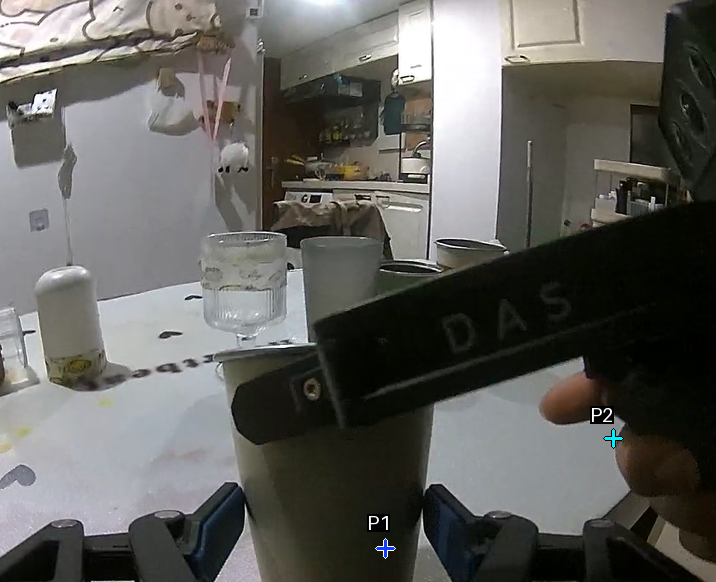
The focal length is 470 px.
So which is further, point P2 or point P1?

point P2

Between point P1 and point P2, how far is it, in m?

0.3 meters

